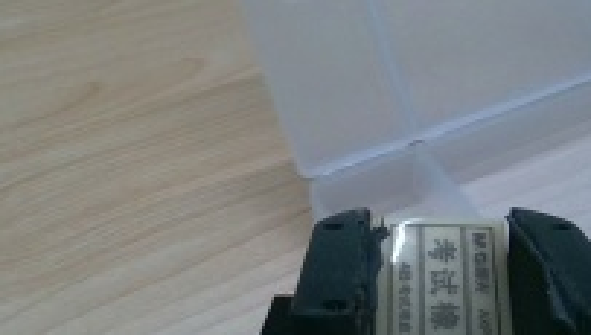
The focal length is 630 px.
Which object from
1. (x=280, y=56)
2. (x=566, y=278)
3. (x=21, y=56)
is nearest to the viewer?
(x=566, y=278)

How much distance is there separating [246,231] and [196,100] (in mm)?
73

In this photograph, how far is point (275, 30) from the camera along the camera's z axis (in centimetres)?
20.5

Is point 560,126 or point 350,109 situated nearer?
point 350,109

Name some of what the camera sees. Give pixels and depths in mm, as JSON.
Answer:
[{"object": "white eraser", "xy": [446, 316], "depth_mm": 90}, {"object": "case", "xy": [574, 65], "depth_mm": 241}]

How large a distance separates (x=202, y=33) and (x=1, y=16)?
0.092 m

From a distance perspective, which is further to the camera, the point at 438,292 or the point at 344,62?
the point at 344,62

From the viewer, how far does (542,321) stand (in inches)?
3.05

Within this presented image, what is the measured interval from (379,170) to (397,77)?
0.106ft

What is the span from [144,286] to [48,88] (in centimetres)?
11.2

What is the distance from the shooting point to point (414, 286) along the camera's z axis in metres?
0.094

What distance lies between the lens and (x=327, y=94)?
0.209 m

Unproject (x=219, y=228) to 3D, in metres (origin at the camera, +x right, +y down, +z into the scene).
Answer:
(-0.025, 0.021, 0.218)

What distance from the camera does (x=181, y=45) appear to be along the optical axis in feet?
0.961

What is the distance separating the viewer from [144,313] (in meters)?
0.196

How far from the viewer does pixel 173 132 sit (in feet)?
0.831

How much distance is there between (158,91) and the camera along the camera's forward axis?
0.888ft

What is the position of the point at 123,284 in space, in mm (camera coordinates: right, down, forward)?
(-53, 37, 204)
